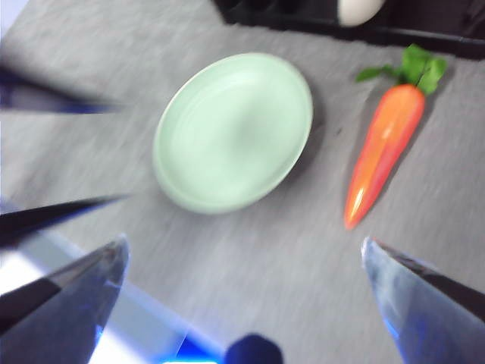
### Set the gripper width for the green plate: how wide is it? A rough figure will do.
9 inches

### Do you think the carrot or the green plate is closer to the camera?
The carrot

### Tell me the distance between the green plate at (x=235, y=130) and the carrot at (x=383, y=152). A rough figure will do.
7 inches

